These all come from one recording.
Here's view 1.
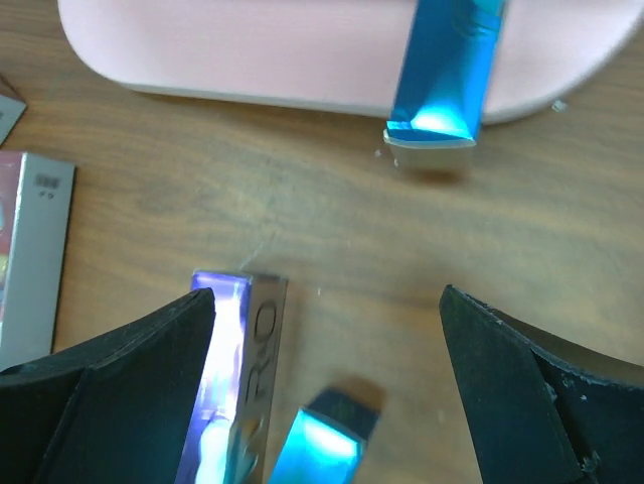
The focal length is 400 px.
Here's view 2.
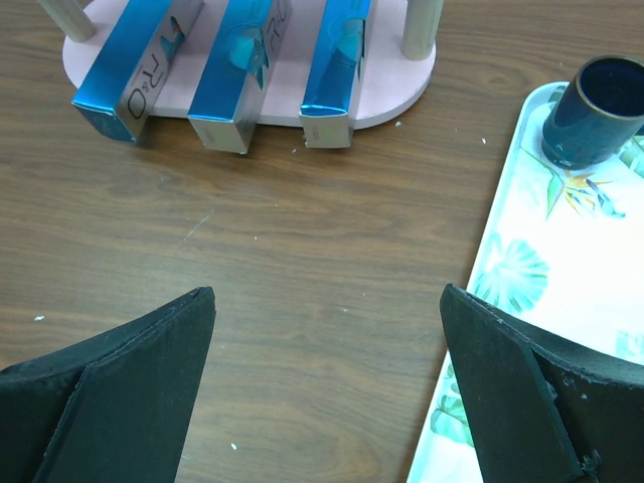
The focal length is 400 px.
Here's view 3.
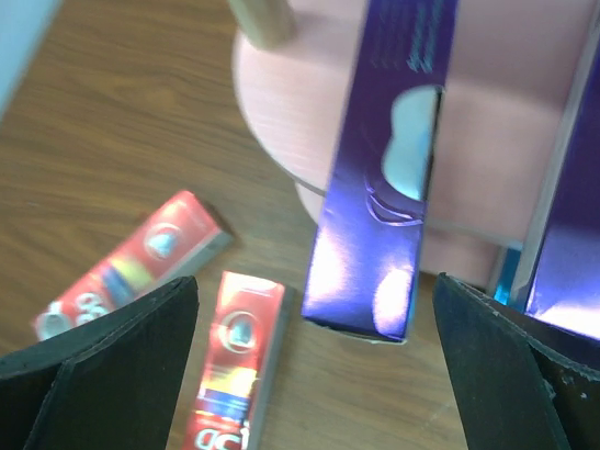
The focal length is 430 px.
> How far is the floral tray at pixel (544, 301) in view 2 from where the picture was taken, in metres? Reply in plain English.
The floral tray at pixel (544, 301) in view 2 sits about 0.33 meters away.
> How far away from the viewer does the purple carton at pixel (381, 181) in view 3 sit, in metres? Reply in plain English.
Depth: 0.17 meters.
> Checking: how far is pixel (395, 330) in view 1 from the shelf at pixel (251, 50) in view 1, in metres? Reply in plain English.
approx 0.20 meters
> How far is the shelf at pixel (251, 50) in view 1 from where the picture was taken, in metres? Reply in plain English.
I'd estimate 0.25 meters.
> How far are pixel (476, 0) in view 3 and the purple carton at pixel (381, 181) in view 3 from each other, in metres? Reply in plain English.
0.14 meters or so.
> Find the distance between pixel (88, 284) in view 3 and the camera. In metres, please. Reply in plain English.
Maybe 0.41 meters.
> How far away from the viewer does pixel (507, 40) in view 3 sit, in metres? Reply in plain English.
I'd estimate 0.23 meters.
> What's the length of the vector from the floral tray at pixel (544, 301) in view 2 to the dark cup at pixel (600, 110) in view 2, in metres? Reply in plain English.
About 0.15 meters.
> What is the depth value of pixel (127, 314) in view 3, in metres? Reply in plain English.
It's 0.11 meters away.
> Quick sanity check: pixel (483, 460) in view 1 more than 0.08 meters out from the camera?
yes
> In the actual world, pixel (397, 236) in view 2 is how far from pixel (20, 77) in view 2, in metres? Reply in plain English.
Somewhere around 0.47 meters.
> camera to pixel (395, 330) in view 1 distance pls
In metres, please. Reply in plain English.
Its depth is about 0.25 meters.
